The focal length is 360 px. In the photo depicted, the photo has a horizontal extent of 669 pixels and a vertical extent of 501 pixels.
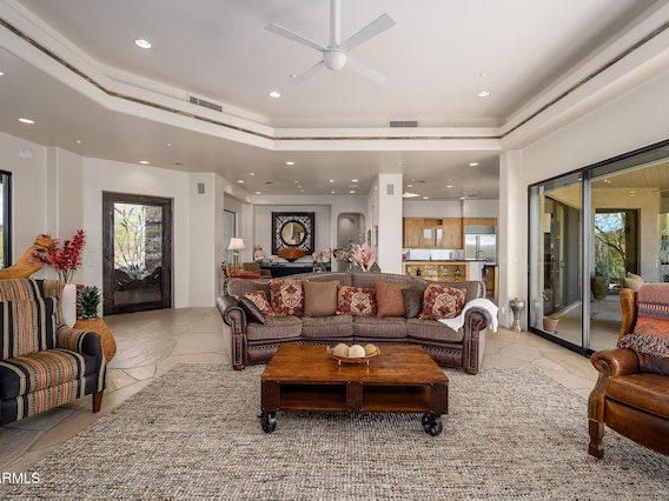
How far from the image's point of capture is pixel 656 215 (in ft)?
11.7

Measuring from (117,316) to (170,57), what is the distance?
498 centimetres

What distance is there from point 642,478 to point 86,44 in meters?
5.70

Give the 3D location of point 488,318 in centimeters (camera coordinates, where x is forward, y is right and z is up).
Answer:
(375, 161, -71)

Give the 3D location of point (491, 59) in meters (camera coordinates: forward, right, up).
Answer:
(3.88, 1.70, 2.08)

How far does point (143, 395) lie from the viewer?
311cm

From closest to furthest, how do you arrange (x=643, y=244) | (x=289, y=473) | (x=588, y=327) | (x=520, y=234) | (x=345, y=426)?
(x=289, y=473) < (x=345, y=426) < (x=643, y=244) < (x=588, y=327) < (x=520, y=234)

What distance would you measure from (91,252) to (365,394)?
20.2ft

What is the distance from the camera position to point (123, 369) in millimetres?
3809

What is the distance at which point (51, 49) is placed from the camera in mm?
3306

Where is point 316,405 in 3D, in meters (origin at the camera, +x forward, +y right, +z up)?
(2.48, -0.13, -1.08)

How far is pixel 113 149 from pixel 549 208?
7053 mm

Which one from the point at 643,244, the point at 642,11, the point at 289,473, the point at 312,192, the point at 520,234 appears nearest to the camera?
the point at 289,473

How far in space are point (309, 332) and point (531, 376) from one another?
2.34 m

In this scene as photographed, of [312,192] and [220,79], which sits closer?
[220,79]

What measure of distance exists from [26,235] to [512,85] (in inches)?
285

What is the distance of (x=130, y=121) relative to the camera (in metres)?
4.57

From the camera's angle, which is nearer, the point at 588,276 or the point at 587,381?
the point at 587,381

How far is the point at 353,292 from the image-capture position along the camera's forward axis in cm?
451

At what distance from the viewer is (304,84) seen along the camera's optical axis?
450 cm

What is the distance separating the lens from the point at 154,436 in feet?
7.96

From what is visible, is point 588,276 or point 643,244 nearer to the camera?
point 643,244

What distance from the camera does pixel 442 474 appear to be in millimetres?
2043
